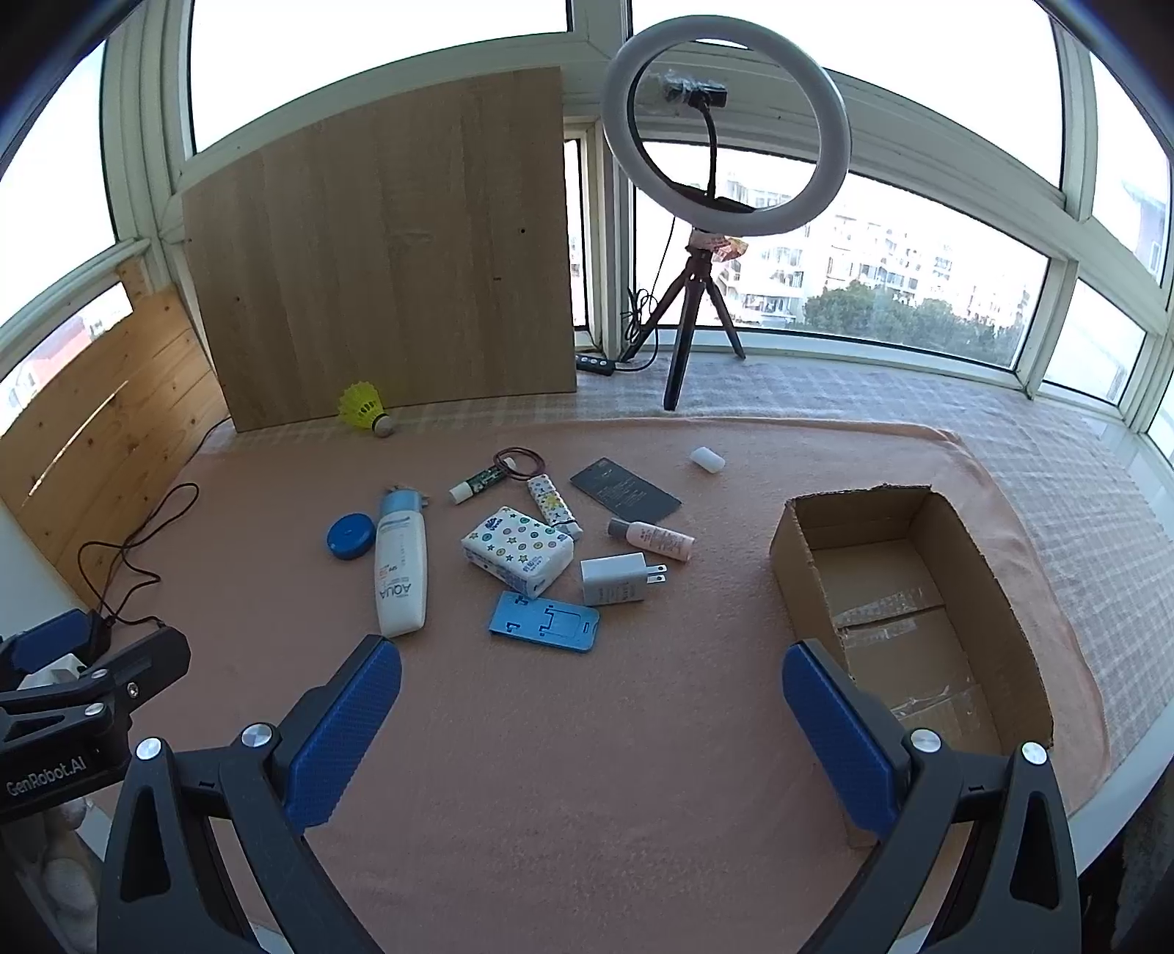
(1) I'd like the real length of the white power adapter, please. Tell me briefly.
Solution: Approximately 6.3 cm.
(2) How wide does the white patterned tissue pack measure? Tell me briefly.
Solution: 5.6 cm wide.
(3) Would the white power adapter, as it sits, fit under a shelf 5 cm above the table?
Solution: Yep.
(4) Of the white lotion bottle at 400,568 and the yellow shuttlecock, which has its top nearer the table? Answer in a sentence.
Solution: It's the white lotion bottle.
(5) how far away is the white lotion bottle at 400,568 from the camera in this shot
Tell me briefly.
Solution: Looks like 33.9 cm.
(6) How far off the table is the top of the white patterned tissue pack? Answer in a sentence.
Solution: It reaches 3.1 cm.
